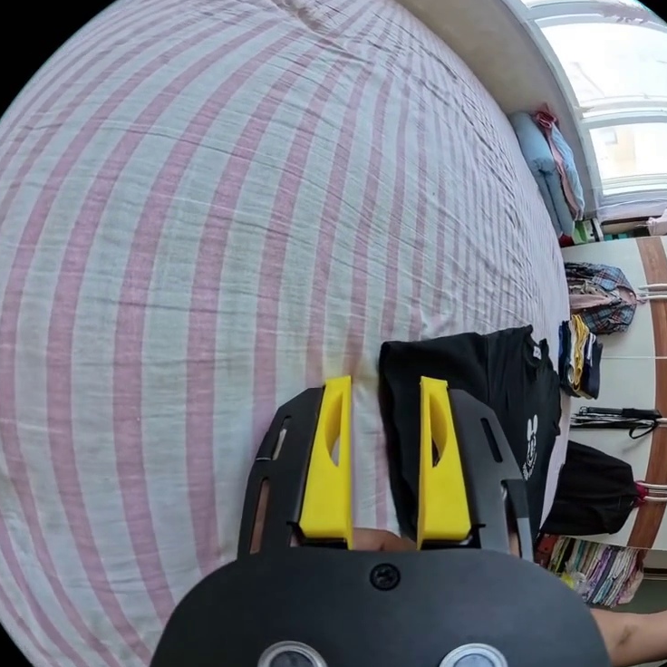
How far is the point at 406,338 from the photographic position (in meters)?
0.200

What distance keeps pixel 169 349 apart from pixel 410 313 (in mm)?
174

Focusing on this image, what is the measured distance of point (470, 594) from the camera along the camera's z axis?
0.092 ft

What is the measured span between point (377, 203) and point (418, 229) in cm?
5.4

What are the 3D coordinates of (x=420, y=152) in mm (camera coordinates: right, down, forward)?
(89, -213, 248)

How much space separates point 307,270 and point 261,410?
0.269ft

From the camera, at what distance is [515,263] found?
0.405m

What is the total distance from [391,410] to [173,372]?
14.6 centimetres

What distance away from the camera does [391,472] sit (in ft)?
0.568

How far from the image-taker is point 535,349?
0.419m

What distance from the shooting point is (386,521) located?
162 mm

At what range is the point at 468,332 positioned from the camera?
27.6 centimetres

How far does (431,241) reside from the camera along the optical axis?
0.236 meters

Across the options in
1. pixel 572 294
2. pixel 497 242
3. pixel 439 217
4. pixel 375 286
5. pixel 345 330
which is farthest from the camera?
pixel 572 294

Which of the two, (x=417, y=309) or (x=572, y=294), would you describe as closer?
(x=417, y=309)

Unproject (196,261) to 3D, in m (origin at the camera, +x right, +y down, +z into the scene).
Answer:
(-0.065, -0.036, 0.113)

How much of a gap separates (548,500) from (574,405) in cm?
97.7

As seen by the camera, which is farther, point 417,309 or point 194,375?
point 417,309

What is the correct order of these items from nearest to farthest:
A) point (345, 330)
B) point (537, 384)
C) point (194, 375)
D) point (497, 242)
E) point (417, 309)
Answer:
point (194, 375) < point (345, 330) < point (417, 309) < point (497, 242) < point (537, 384)

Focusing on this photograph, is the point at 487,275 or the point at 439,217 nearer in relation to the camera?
the point at 439,217

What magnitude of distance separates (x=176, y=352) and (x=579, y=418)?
1978 mm

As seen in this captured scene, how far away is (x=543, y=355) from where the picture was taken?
0.473 meters

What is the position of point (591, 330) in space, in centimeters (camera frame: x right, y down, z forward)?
(155.6, -10.1, 105.2)
